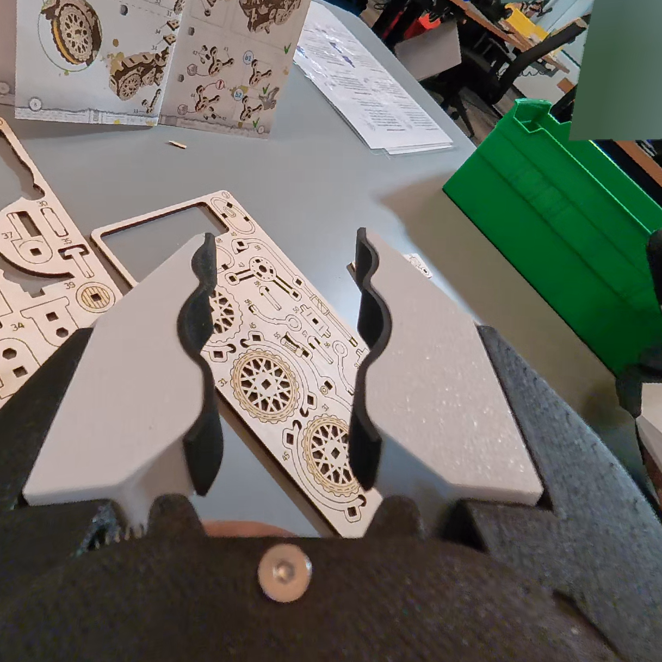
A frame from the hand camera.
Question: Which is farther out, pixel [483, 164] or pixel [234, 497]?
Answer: Pixel [483, 164].

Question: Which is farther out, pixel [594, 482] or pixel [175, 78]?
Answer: Pixel [175, 78].

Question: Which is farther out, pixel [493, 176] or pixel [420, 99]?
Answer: Pixel [420, 99].

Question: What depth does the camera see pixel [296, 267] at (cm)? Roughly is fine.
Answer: 25 cm.

